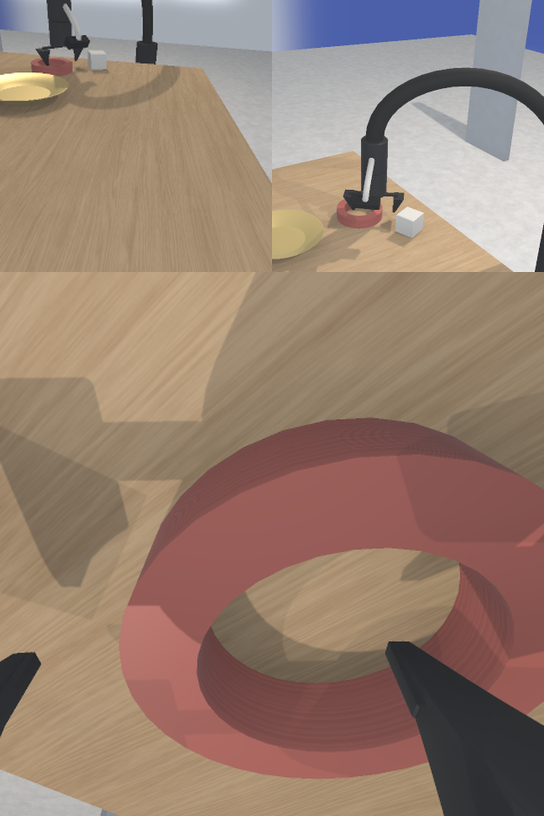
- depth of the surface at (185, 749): 149 millimetres.
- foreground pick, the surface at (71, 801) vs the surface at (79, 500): The surface at (79, 500).
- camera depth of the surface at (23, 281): 59 millimetres.
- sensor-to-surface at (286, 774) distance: 115 millimetres.
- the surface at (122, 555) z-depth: 92 millimetres.
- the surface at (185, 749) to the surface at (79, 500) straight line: 122 millimetres.
